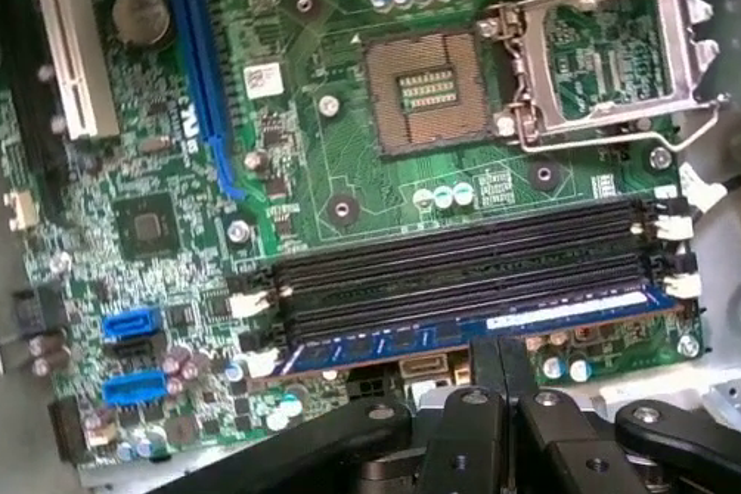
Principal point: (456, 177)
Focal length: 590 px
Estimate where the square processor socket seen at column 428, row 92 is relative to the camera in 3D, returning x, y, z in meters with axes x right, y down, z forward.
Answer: (-0.010, -0.031, 0.212)
